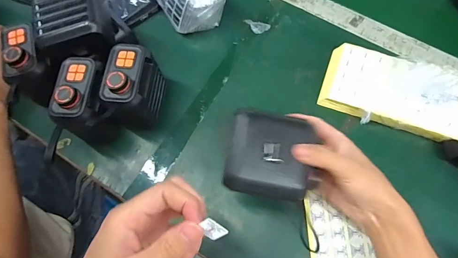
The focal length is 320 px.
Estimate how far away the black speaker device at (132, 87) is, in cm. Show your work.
Edges: (133, 44), (133, 129)
Actual span ≈ 11.3 cm
Span in the image = 129 - 44 = 85 px
Depth = focal length × actual span / span in the image = 320 × 11.3 / 85 = 42.5 cm
